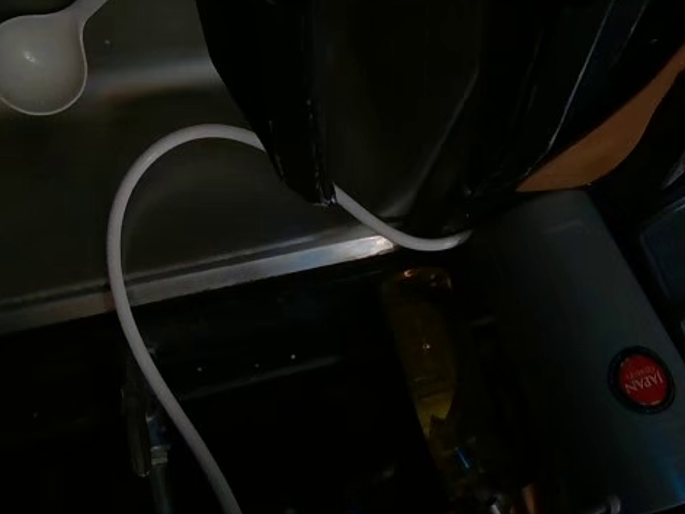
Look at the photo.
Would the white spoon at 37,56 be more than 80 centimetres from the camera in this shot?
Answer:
no
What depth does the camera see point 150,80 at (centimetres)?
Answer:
51.4 centimetres
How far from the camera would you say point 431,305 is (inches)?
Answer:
22.3 inches
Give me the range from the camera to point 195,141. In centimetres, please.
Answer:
51.4 centimetres
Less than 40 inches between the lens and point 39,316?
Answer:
yes
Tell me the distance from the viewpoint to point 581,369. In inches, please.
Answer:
16.4 inches
